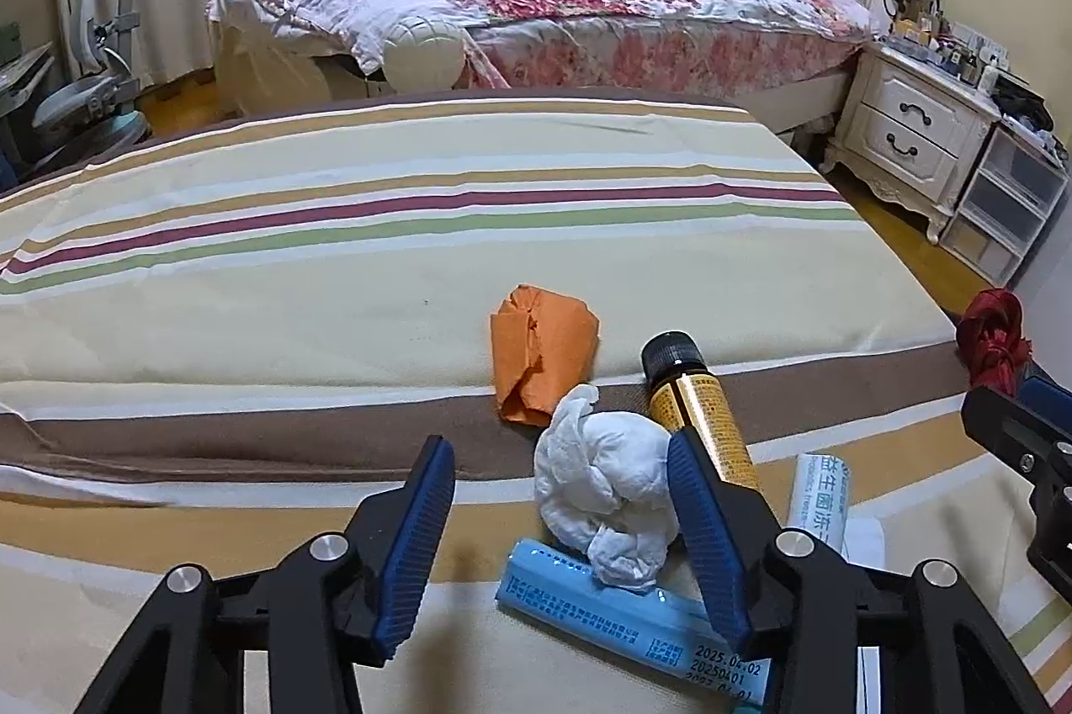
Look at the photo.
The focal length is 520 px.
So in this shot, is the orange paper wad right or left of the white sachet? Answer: left
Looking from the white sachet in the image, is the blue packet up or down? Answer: down
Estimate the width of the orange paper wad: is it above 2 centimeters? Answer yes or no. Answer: yes
